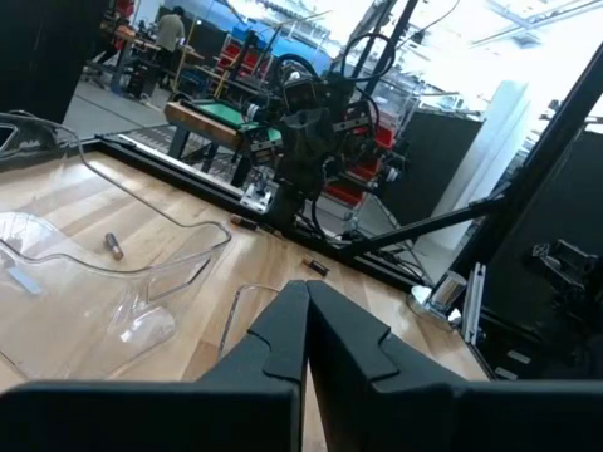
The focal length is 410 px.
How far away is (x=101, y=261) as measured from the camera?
0.419 meters

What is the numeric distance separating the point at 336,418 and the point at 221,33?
4.733 metres

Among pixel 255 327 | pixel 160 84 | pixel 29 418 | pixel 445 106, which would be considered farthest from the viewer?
pixel 445 106

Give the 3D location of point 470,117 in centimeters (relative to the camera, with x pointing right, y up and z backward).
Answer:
(202.6, 130.9, -505.1)

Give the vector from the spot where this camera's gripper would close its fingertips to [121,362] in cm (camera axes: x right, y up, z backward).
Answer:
(-14.5, -8.8, -20.0)

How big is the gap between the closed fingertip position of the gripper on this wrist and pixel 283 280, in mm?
482

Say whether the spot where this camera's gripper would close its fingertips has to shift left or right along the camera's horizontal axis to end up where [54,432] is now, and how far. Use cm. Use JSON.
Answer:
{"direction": "left", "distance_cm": 2.4}

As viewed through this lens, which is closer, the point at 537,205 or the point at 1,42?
the point at 537,205

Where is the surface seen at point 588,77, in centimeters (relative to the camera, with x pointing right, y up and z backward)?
(46.3, 24.1, -68.8)

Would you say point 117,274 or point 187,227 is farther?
point 187,227

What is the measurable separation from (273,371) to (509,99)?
210.57 inches

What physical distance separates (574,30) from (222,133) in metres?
4.273

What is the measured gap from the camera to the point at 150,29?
14.341ft

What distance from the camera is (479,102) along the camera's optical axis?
4.878 meters

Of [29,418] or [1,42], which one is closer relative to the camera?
[29,418]

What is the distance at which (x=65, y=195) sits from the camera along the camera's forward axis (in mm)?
519

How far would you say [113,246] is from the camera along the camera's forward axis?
17.74 inches

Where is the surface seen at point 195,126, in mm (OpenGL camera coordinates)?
(-479, 448, -1801)

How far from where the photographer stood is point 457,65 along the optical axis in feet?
15.935

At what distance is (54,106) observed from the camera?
106.12 inches

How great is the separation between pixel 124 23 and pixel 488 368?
4.926 meters

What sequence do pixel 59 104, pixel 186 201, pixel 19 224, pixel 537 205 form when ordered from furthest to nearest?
1. pixel 59 104
2. pixel 537 205
3. pixel 186 201
4. pixel 19 224

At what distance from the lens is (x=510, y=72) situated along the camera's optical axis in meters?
4.649

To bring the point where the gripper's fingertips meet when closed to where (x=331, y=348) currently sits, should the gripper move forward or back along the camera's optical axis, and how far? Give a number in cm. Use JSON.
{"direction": "back", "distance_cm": 3.1}

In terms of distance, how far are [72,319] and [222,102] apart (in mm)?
2188

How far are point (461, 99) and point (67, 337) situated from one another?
5.365 meters

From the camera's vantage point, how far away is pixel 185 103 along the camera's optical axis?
1897 millimetres
